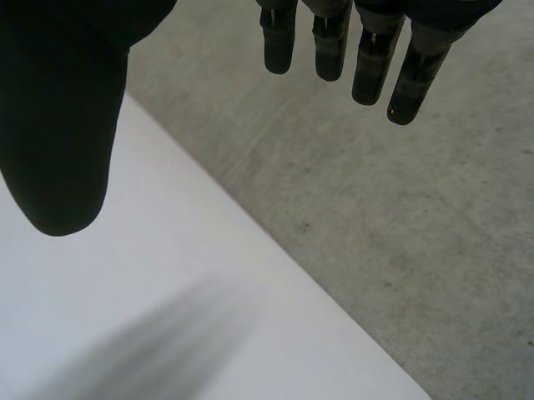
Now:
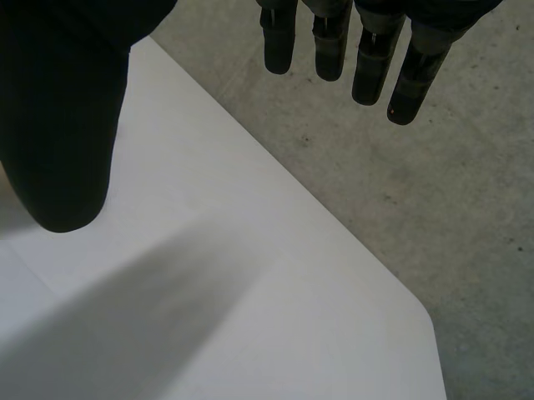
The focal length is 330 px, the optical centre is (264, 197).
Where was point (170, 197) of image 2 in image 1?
[168, 302]
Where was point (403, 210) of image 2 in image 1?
[404, 297]
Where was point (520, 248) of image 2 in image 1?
[530, 342]
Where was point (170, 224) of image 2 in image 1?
[166, 334]
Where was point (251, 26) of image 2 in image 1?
[255, 119]
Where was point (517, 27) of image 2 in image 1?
[498, 130]
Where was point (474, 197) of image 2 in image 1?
[475, 287]
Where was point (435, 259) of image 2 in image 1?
[442, 350]
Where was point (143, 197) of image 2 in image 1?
[142, 307]
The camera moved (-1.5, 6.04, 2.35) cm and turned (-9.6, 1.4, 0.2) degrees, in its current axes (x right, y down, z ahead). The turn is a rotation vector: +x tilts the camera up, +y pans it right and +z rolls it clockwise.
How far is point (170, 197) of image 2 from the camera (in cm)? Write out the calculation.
Same point in image 1: (168, 302)
Lens distortion: small
Corrected for the turn = (168, 302) rotated by (9.6, -1.4, -0.2) degrees = (163, 245)
Disparity in y = 245 − 197 = 48 px
Pixels from centre = 245 − 197 = 48 px
Depth = (focal length × move down − pixels from centre × move ahead) / disparity = (330 × 6.04 − 48 × 2.35) / 48 = (1993.2 − 112.8) / 48 = 1880.4 / 48 = 39.2 cm
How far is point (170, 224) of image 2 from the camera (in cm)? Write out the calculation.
Same point in image 1: (166, 334)
Lens distortion: small
Corrected for the turn = (166, 334) rotated by (9.6, -1.4, -0.2) degrees = (163, 274)
Disparity in y = 274 − 224 = 50 px
Pixels from centre = 274 − 197 = 77 px
Depth = (focal length × move down − pixels from centre × move ahead) / disparity = (330 × 6.04 − 77 × 2.35) / 50 = (1993.2 − 180.95) / 50 = 1812.25 / 50 = 36.2 cm
